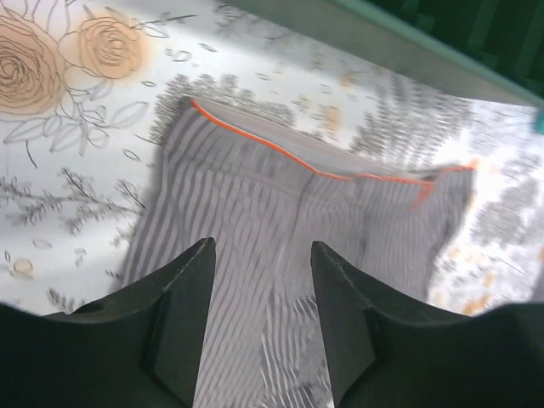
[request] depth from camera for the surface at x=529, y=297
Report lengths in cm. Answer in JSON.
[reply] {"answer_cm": 60.9}
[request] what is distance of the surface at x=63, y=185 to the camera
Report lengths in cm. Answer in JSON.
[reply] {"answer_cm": 16.2}
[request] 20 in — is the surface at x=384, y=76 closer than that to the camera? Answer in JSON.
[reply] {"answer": true}
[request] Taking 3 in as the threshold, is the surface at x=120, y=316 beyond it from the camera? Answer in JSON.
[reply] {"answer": false}
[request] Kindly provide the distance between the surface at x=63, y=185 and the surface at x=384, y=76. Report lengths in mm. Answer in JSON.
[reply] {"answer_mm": 222}
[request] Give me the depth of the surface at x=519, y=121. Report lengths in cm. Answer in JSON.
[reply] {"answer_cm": 37.0}
